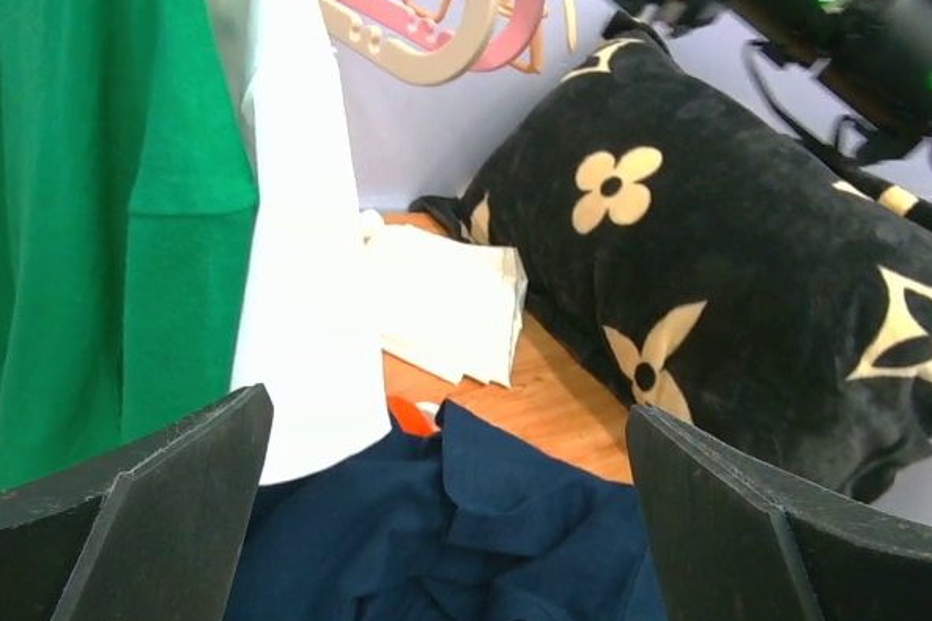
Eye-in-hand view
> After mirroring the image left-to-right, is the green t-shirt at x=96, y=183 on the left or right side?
right
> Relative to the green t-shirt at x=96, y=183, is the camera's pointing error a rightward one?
yes
